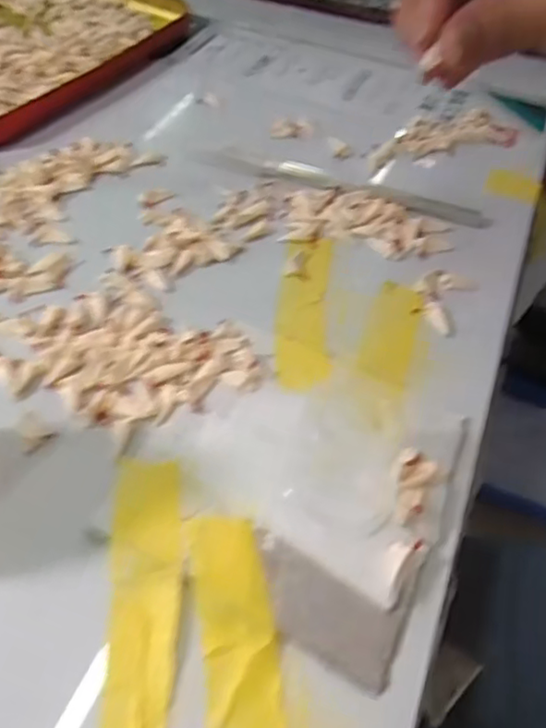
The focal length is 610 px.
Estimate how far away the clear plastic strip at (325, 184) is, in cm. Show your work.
Endpoints: (200, 152), (490, 221)
Actual size ≈ 14.5 cm
Apparent size = sqrt((490 - 200)^2 + (221 - 152)^2) = 298 px
Distance from the camera = focal length * actual size / apparent size = 610 * 14.5 / 298 = 29.7 cm
